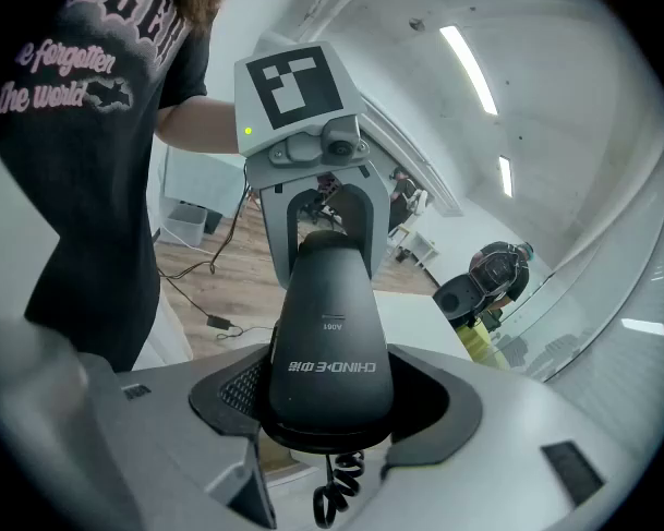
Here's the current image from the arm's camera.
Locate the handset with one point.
<328, 333>
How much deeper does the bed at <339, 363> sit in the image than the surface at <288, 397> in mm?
The camera can't see the bed from here.
